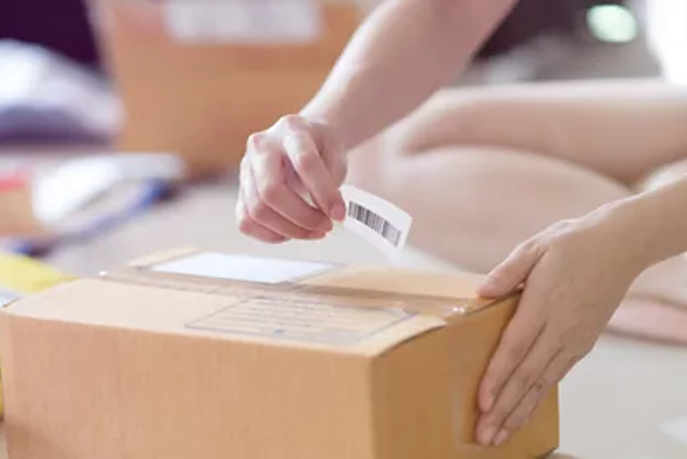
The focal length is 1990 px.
Along the camera's viewing axis, the printed label on box at <301, 320> is 4.2ft out.
Tip to tip, the printed label on box at <301, 320> measures about 0.5ft.
